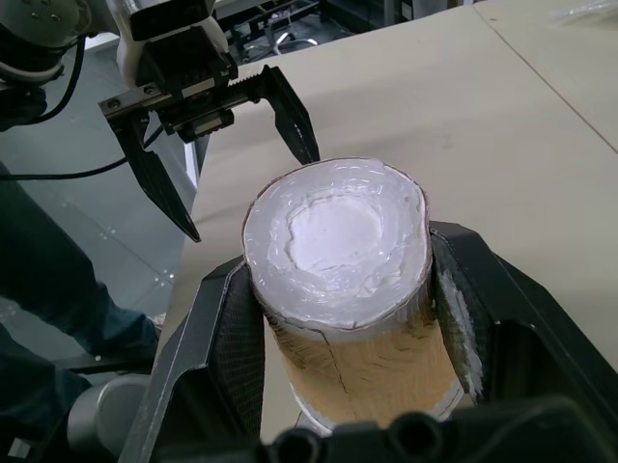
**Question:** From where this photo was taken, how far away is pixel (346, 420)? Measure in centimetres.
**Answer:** Roughly 10.6 centimetres.

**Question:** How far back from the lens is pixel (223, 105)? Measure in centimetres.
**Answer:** Roughly 22.6 centimetres.

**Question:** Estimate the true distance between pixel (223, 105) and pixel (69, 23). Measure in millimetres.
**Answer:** Roughly 128 millimetres.

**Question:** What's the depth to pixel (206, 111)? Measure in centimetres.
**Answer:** Roughly 22.3 centimetres.

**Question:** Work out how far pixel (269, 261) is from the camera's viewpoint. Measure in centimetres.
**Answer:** Roughly 9.1 centimetres.

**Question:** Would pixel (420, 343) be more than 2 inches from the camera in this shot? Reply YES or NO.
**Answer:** YES.

